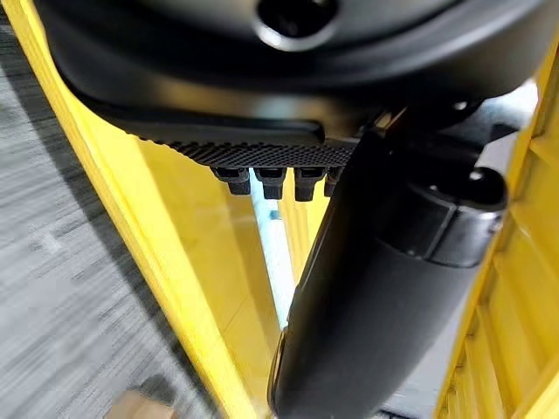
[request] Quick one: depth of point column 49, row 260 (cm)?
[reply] 63.3 cm
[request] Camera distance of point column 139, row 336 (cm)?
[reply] 83.6 cm
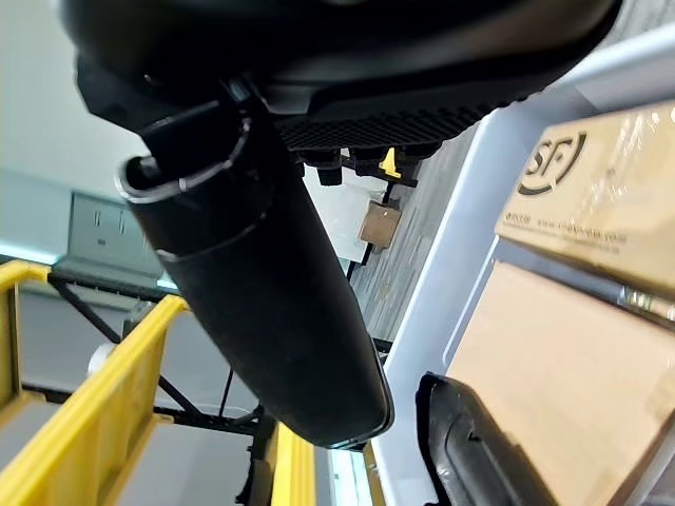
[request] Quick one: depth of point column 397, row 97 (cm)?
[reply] 5.5 cm
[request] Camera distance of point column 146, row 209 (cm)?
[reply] 5.0 cm
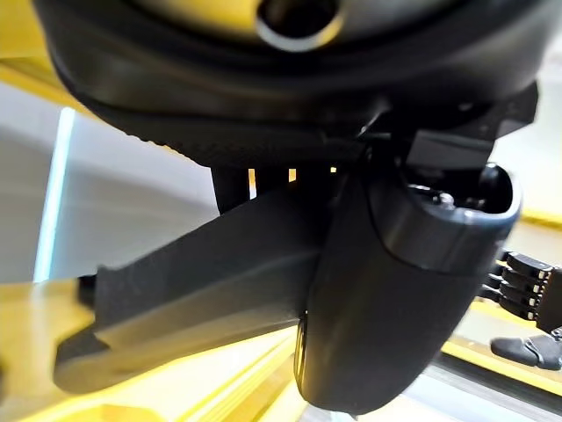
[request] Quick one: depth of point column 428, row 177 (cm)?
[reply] 6.7 cm
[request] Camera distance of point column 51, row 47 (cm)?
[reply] 5.1 cm
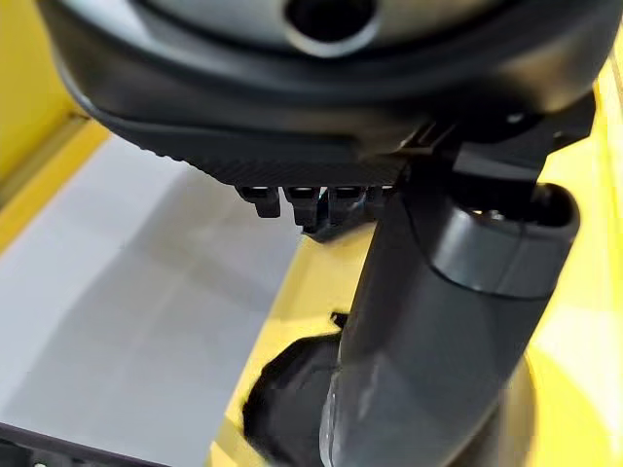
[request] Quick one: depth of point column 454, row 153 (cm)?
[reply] 6.0 cm
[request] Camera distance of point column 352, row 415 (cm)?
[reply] 9.1 cm
